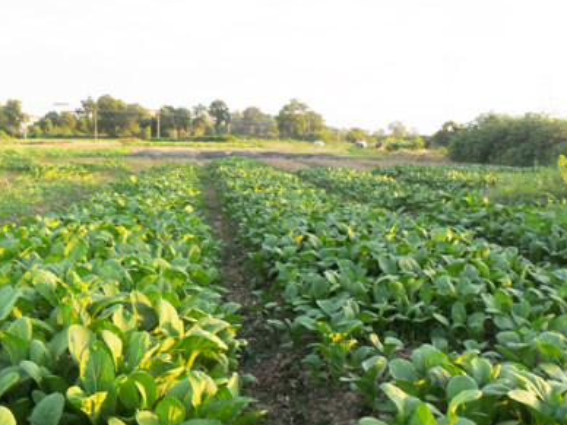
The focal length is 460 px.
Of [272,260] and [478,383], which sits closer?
[478,383]

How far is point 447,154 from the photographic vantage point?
3368 centimetres

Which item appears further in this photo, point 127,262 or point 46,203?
point 46,203

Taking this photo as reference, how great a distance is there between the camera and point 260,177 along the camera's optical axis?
14.1 m

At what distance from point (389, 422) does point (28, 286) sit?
6.73ft

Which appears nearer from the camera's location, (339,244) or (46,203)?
(339,244)

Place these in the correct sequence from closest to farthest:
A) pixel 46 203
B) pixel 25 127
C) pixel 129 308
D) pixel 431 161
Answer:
pixel 129 308, pixel 46 203, pixel 431 161, pixel 25 127

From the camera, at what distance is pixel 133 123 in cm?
6135

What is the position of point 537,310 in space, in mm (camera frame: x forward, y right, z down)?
(3162, 1658, 646)

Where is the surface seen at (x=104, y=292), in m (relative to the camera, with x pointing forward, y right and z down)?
(2.49, -1.00, 0.45)

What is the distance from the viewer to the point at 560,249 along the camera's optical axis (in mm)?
5628

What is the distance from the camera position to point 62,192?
1197 cm

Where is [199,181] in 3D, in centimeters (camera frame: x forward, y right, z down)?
(1739, -323, -117)

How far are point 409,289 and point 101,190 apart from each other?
35.9 feet

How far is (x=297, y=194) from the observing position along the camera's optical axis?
9.49 metres

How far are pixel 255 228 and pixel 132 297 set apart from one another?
363 cm

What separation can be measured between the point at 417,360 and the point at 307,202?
603cm

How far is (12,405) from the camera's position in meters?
1.66

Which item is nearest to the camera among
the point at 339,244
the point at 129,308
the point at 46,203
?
the point at 129,308

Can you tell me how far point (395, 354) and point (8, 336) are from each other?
96.5 inches

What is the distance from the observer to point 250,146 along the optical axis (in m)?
49.4

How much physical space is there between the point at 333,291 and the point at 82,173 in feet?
49.7

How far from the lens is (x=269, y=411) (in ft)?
9.56
